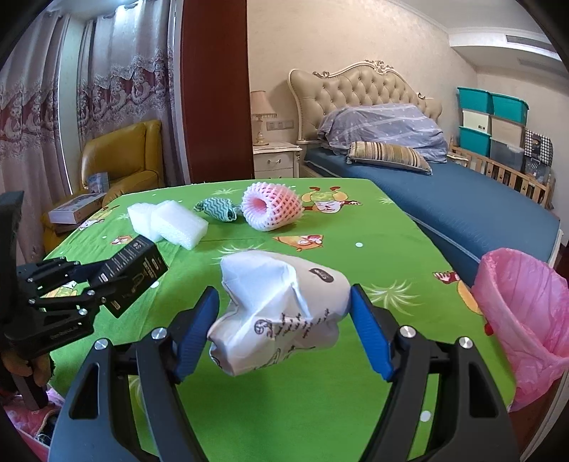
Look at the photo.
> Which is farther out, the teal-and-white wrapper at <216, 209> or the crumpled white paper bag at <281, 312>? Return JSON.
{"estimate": "teal-and-white wrapper"}
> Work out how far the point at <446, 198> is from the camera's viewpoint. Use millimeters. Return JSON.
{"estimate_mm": 800}
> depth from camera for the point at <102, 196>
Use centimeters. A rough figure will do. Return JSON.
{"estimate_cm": 107}
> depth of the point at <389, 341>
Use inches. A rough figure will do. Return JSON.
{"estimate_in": 3}
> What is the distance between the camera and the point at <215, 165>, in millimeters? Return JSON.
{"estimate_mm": 836}
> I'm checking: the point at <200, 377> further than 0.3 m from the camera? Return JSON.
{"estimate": false}
